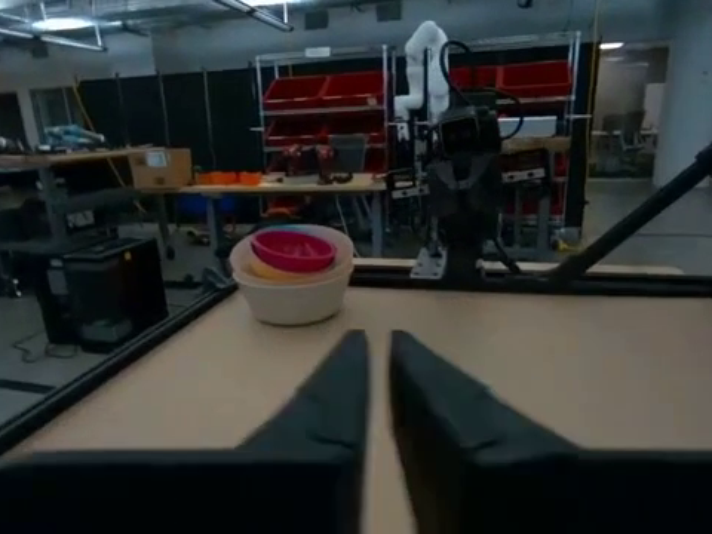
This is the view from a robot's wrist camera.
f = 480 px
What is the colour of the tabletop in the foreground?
Light beige
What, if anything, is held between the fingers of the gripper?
Nothing
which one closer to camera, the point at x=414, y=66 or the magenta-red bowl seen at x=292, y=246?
the magenta-red bowl seen at x=292, y=246
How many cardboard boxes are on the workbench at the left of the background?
One
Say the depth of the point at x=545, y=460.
~0.05 metres
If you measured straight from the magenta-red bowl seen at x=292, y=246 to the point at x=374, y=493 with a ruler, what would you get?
~0.39 metres
